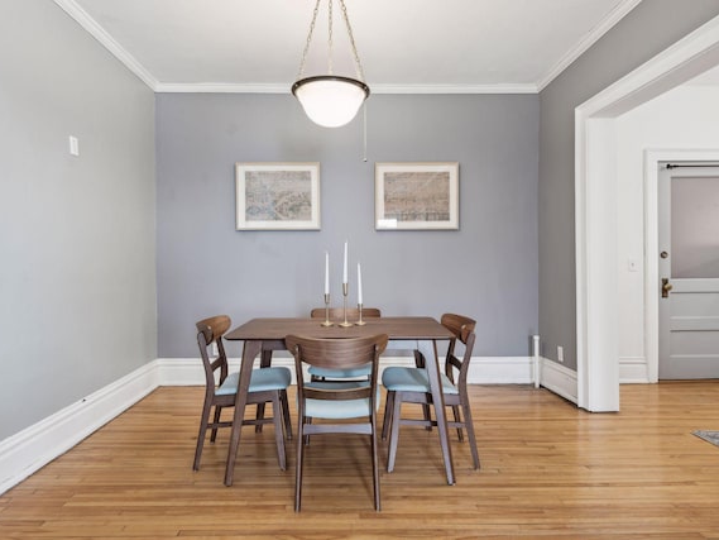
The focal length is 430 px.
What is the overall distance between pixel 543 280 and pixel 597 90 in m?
1.57

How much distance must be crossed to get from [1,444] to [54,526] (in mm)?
582

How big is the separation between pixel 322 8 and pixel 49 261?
87.8 inches

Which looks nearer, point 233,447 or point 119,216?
point 233,447

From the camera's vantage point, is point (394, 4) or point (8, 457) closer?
point (8, 457)

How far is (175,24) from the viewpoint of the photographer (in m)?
2.86

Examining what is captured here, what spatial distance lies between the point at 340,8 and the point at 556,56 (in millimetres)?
1804

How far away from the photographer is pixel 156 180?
3.81m

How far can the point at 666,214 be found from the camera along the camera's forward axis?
404 cm

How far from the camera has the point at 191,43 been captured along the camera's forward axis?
10.2 feet

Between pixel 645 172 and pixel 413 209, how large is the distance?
2.13 meters

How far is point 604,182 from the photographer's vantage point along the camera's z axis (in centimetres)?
317

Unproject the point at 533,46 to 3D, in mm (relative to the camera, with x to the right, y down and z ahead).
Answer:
(1300, -1668, 3219)

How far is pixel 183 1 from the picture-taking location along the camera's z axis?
2.61m

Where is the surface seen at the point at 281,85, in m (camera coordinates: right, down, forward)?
(-0.69, -1.63, 3.80)

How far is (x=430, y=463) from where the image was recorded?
2343 mm

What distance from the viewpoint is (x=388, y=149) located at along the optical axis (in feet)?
12.8

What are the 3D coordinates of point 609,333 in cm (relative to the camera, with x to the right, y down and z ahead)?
(183, 46, 316)

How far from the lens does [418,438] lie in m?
2.68

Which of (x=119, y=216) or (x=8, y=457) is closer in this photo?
(x=8, y=457)

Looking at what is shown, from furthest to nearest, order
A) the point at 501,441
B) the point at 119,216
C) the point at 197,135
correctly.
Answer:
the point at 197,135
the point at 119,216
the point at 501,441

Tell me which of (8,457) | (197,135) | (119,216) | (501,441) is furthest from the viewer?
(197,135)

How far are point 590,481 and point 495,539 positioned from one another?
77cm
